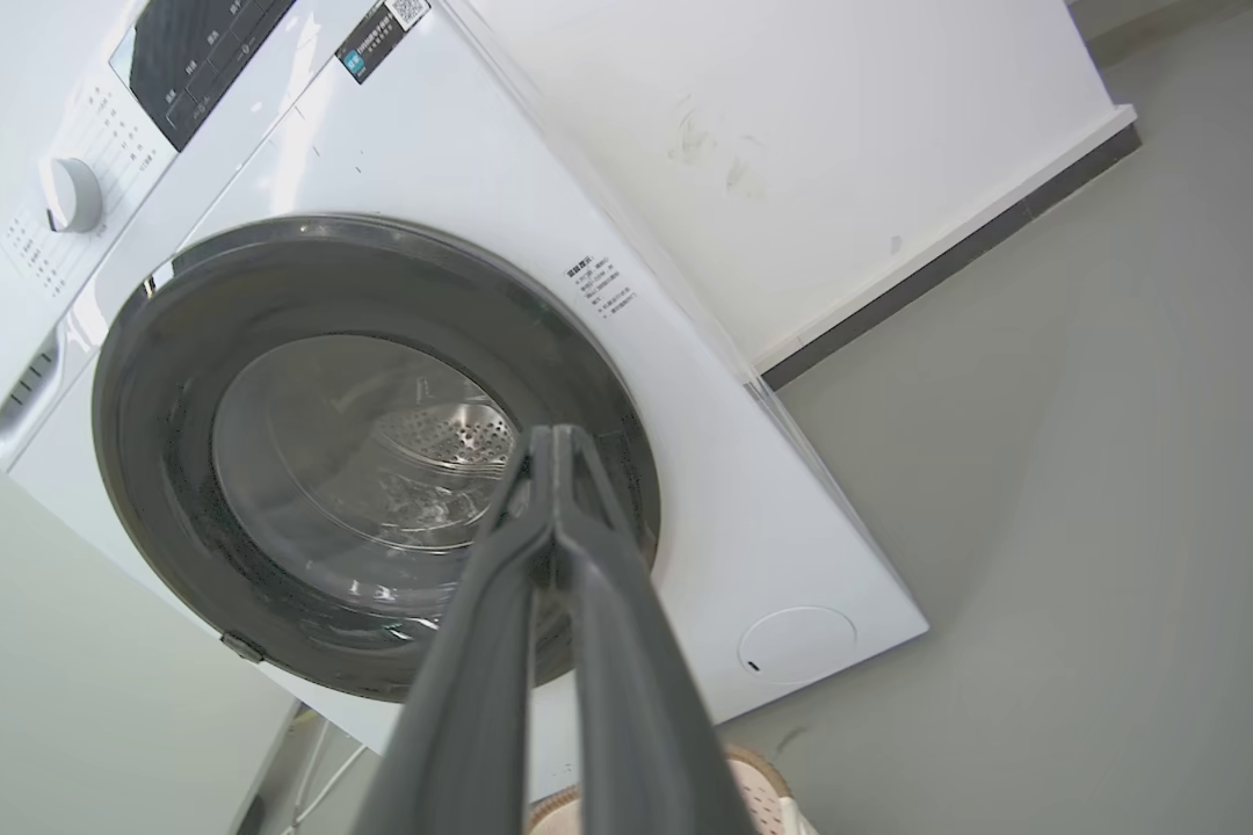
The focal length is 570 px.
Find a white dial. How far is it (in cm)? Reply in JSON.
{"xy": [71, 195], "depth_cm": 41.3}
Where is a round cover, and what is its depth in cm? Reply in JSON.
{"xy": [797, 646], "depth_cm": 57.0}
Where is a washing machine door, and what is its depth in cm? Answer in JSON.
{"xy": [164, 487], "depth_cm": 51.2}
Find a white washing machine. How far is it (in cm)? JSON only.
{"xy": [732, 465], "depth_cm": 48.0}
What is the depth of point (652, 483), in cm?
44.4
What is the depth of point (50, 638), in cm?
106.7
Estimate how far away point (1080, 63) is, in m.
0.82
